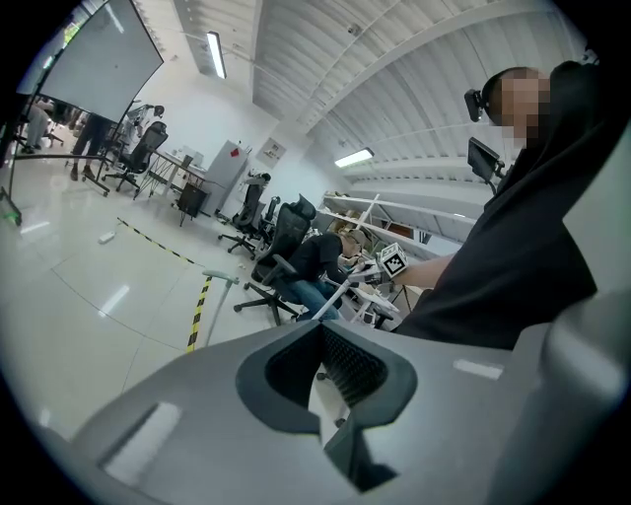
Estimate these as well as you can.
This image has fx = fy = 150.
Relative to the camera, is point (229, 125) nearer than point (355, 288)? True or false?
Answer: false
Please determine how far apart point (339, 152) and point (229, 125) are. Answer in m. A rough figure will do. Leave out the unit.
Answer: 2.6
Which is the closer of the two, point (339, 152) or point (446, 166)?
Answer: point (446, 166)
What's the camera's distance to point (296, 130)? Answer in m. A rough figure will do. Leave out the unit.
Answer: 3.0
